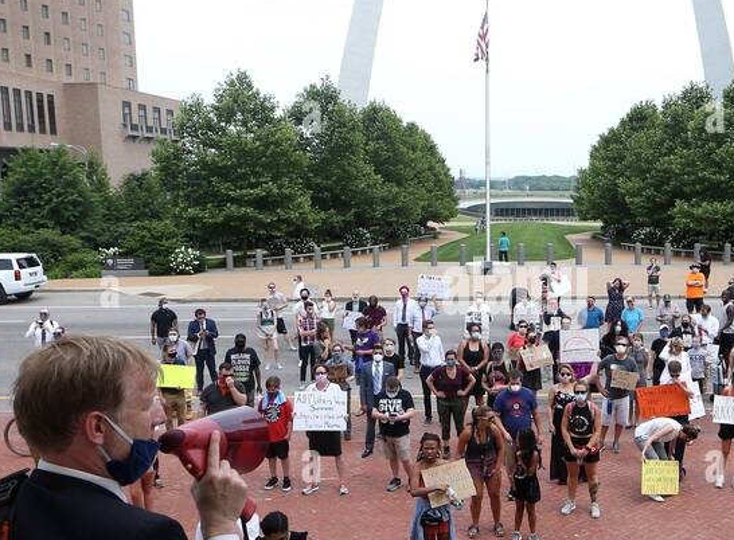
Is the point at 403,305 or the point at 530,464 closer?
the point at 530,464

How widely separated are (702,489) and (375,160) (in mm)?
57726

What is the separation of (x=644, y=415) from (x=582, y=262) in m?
39.5

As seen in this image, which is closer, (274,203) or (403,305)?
(403,305)

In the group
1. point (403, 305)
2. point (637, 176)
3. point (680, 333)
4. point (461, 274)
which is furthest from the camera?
point (637, 176)

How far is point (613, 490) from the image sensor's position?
12.3 m

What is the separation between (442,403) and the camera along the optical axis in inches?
550

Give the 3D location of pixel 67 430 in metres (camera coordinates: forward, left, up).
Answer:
(2.23, 0.68, -0.38)

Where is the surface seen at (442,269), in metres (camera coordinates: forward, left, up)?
(51.26, -4.42, -0.01)

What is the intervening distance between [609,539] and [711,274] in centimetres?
3633

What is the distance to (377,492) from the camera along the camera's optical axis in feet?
42.5

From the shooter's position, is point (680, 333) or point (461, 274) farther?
point (461, 274)

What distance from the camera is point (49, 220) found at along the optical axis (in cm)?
5337

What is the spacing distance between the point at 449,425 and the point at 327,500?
2.88 meters

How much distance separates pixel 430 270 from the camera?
48446mm

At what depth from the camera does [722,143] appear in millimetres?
49204

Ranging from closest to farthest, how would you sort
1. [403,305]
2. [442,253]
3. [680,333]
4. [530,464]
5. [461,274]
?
[530,464] → [680,333] → [403,305] → [461,274] → [442,253]

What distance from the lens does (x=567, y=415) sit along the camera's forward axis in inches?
462

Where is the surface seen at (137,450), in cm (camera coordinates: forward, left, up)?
(232, 55, -45)

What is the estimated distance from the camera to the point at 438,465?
937cm

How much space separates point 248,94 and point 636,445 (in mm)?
41500

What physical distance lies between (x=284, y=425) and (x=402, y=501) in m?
1.97

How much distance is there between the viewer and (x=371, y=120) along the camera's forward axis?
70.7m
